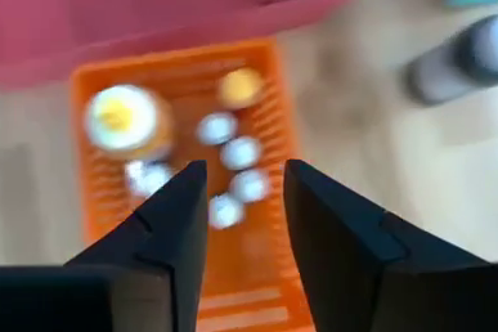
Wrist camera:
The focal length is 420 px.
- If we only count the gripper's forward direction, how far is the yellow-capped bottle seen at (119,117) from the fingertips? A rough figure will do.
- 64 millimeters.
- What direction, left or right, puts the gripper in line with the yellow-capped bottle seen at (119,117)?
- Left.
